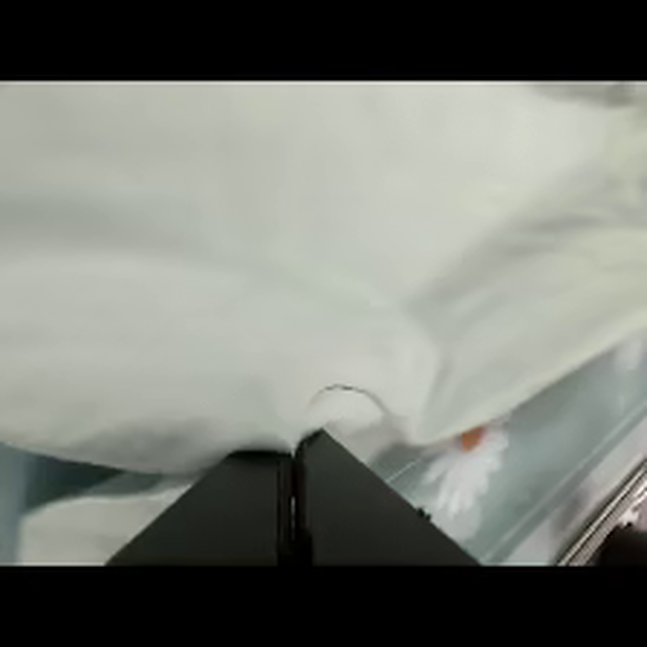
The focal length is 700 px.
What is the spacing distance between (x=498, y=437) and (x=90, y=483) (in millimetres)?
341

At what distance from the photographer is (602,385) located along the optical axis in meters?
0.667

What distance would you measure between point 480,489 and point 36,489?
1.146 ft

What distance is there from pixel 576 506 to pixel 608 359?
0.144 metres

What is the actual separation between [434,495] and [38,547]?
0.919 ft

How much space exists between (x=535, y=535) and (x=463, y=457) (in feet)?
0.544

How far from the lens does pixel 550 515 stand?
0.613 meters

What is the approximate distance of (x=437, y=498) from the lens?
0.466m

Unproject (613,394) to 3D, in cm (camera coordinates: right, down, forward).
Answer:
(31.2, 5.9, 69.3)

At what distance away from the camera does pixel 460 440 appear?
47.9cm

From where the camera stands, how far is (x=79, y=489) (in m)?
0.265

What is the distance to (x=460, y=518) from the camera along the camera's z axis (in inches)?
19.38

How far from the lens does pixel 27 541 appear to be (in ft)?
0.825

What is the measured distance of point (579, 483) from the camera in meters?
0.656

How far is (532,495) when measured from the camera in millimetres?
580

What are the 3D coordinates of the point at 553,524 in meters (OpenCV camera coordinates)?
(0.226, 0.170, 0.621)

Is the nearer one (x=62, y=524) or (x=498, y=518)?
(x=62, y=524)

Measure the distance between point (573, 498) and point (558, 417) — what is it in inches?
3.98

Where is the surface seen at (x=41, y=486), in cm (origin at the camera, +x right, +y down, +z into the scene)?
(-9.5, 5.6, 25.5)

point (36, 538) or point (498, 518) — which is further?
point (498, 518)
